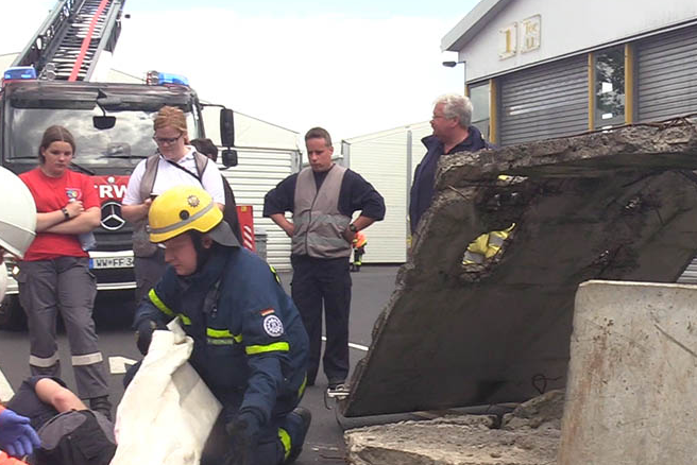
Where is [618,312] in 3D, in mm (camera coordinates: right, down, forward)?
(797, 237, 2778)

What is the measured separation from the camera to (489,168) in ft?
11.7

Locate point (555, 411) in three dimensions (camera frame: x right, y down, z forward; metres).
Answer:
(0.97, 0.84, 4.42)

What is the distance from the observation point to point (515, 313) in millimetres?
4438

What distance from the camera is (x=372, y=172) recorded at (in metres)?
23.6

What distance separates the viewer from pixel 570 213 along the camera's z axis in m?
4.13

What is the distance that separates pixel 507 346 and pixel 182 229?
5.71ft

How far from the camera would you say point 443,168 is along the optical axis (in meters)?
3.70

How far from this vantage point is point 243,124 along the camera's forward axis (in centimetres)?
2296

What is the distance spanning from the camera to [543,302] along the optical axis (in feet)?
14.6

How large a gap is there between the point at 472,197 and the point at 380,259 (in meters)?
20.2

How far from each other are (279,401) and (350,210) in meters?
2.06

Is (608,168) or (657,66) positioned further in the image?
(657,66)

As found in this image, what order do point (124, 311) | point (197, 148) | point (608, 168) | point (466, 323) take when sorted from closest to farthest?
point (608, 168) → point (466, 323) → point (197, 148) → point (124, 311)

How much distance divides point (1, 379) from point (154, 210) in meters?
3.50

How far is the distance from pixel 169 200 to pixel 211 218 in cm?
20

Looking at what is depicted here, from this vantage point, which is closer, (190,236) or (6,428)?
(6,428)

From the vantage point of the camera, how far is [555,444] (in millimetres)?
3875

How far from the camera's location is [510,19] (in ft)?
42.0

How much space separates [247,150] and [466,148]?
36.9 ft

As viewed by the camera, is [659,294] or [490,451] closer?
[659,294]

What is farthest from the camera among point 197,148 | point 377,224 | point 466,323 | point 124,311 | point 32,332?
point 377,224

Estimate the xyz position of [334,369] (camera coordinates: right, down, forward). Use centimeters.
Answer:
(-9, 86, 585)
